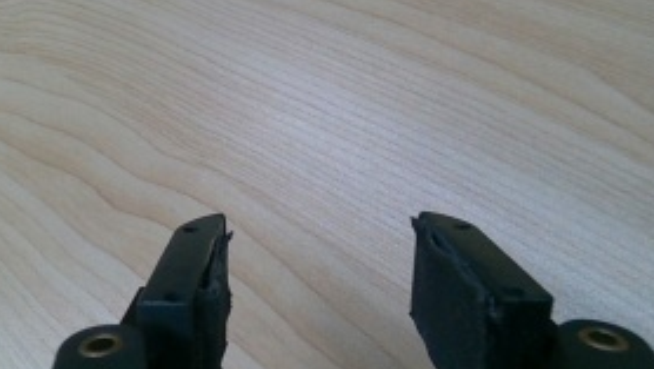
**What's the depth to the spot at pixel 139,200?**
18.4cm

**Now find how far the spot at pixel 147,24 is from the spot at pixel 349,224.**
14.0cm

**Which object lies further away from the lens, the spot at pixel 64,15 or the spot at pixel 144,81?**
the spot at pixel 64,15

**Which lies at a shorter distance from the camera: the spot at pixel 31,83 or the spot at pixel 349,224?**
the spot at pixel 349,224

**Distance of the spot at pixel 147,24 from the lens?**
23.1cm

